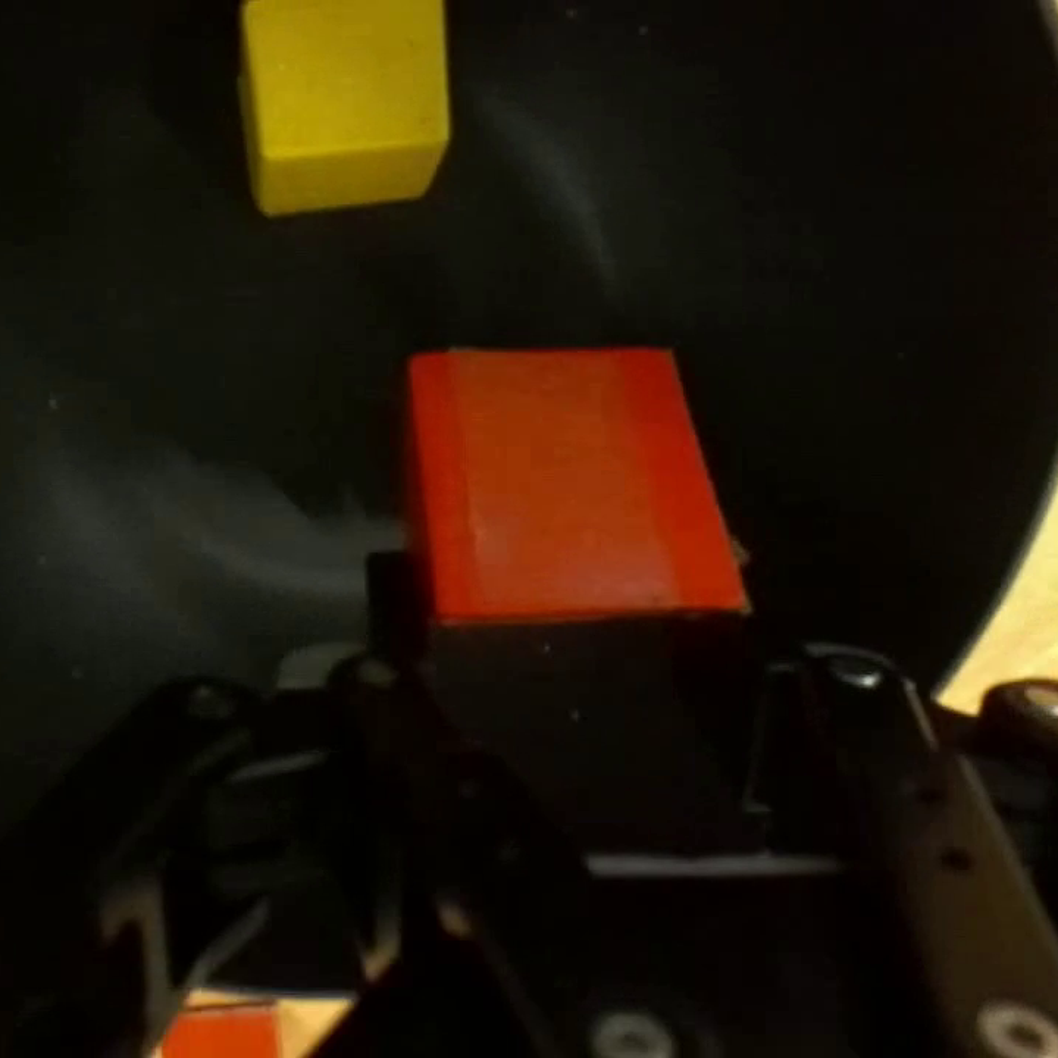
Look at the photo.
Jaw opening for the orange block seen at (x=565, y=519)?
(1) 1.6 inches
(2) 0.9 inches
1
